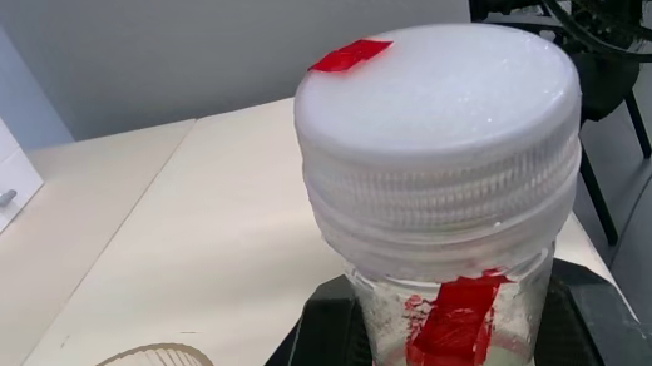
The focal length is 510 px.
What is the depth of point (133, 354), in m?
0.191
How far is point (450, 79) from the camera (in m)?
0.065
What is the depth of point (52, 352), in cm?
33.9
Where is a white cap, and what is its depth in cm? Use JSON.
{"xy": [441, 144], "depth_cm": 5.5}
